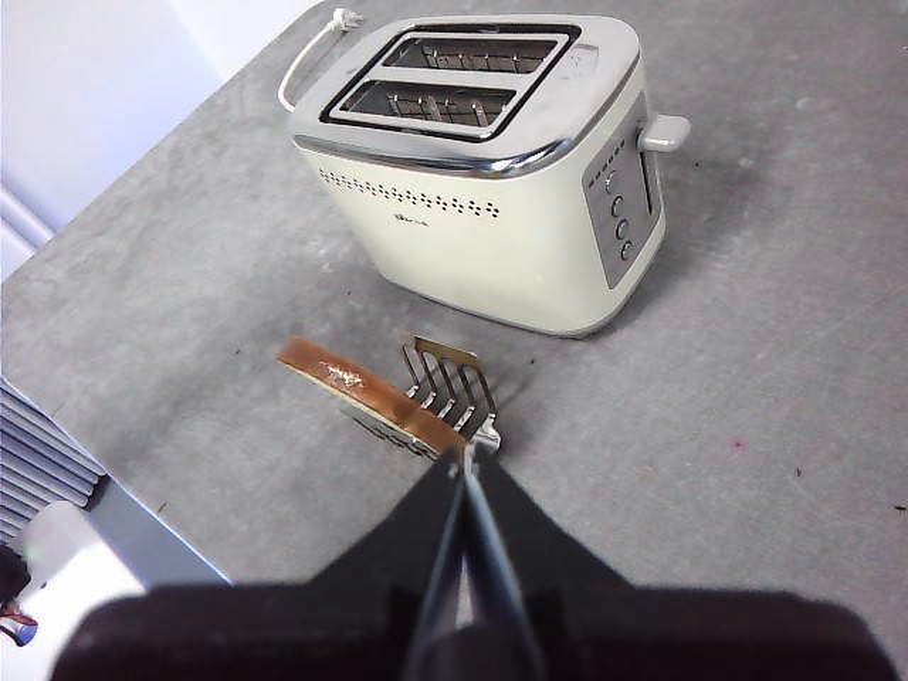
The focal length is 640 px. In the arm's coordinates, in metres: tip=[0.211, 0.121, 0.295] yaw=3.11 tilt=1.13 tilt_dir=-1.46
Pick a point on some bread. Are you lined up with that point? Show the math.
Bread: pixel (356, 388)
Spot straight below the gripper: below the picture
Error right in the picture ≈ -0.103 m
Error up in the picture ≈ 0.153 m
Picture right, in the arm's axes = (cos(yaw), sin(yaw)) = (cos(3.11), sin(3.11)) = (-1.000, 0.032)
Picture up, in the arm's axes = (-sin(yaw), cos(yaw)) = (-0.032, -1.000)
Move = error right * picture right + error up * picture up = -0.103 * (-1.000, 0.032) + 0.153 * (-0.032, -1.000) = (0.098, -0.156) m
Goal = tip + move = (0.211, 0.121) + (0.098, -0.156) = (0.309, -0.035) m
Distance to move = sqrt(0.098^2 + (-0.156)^2) = 0.184 m
Lined up (within 0.02 m)? 0.184 >= 0.02, so no
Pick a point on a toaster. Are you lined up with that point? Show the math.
Toaster: pixel (483, 213)
Spot straight below the gripper: below the picture
Error right in the picture ≈ -0.027 m
Error up in the picture ≈ 0.264 m
Picture right, in the arm's axes = (cos(yaw), sin(yaw)) = (cos(3.11), sin(3.11)) = (-1.000, 0.032)
Picture up, in the arm's axes = (-sin(yaw), cos(yaw)) = (-0.032, -1.000)
Move = error right * picture right + error up * picture up = -0.027 * (-1.000, 0.032) + 0.264 * (-0.032, -1.000) = (0.019, -0.265) m
Goal = tip + move = (0.211, 0.121) + (0.019, -0.265) = (0.230, -0.144) m
Distance to move = sqrt(0.019^2 + (-0.265)^2) = 0.266 m
Lined up (within 0.02 m)? 0.266 >= 0.02, so no
